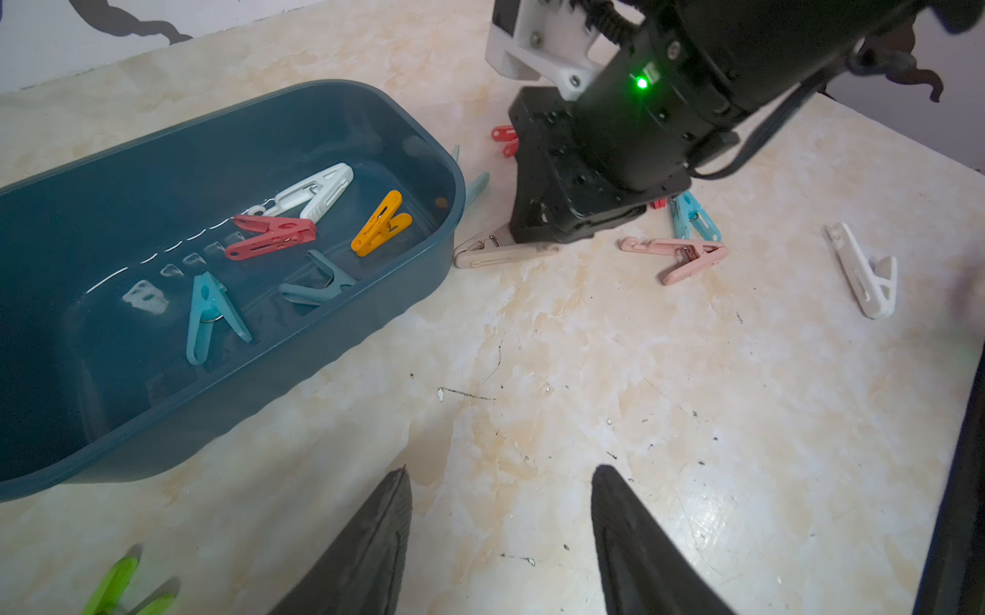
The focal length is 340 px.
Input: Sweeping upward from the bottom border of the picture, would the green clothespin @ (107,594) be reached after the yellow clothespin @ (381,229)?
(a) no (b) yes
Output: a
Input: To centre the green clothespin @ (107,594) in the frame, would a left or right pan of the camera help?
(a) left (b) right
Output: a
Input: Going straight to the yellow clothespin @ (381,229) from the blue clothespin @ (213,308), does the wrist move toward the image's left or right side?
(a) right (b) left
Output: a
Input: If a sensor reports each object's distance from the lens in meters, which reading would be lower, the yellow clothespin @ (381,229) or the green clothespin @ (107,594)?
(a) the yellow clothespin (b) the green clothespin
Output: b
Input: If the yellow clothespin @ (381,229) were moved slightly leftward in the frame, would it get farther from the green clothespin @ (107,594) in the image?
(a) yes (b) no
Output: b
